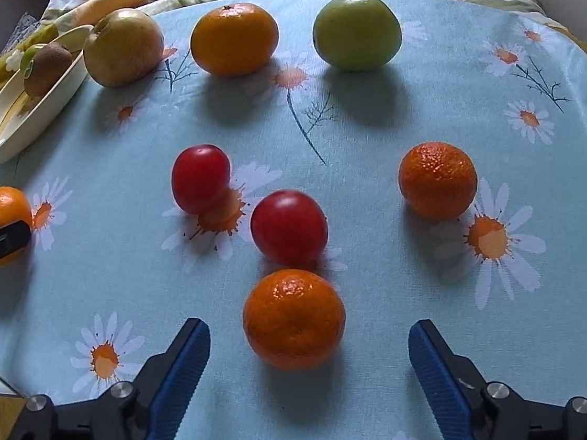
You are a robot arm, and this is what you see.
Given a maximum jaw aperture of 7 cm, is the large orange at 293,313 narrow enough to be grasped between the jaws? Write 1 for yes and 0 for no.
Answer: 1
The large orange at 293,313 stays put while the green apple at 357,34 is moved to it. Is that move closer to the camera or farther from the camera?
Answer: closer
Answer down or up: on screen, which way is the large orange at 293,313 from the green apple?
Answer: down
